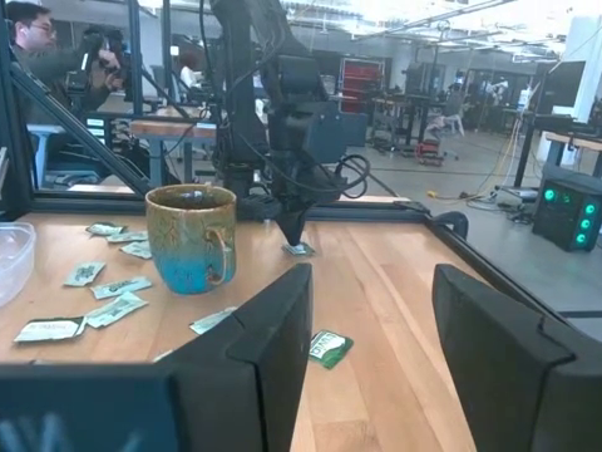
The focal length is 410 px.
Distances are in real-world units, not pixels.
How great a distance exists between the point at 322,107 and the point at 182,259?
0.814 ft

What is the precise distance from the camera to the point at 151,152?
2.001 m

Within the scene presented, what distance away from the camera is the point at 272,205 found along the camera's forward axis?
586 millimetres

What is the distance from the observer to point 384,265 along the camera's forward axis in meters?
0.600

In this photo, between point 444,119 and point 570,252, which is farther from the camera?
point 444,119

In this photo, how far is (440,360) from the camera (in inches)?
15.49

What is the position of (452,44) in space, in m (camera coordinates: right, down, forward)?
(1.899, -2.273, 4.932)

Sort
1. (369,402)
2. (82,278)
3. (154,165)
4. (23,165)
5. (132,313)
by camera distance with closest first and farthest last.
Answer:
(369,402) → (132,313) → (82,278) → (23,165) → (154,165)

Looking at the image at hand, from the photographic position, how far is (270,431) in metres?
0.069

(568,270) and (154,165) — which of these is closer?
(154,165)

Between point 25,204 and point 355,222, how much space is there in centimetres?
56.9

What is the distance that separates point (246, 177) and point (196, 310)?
33.1cm

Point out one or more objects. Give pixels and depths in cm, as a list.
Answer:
- loose packet (329, 348): 40.1 cm

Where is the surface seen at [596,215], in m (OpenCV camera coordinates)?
(2.317, -0.083, 2.989)

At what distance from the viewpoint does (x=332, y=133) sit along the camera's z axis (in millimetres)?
515

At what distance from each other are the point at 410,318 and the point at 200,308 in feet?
0.786

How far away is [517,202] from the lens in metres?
4.001

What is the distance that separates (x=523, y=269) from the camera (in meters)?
2.733
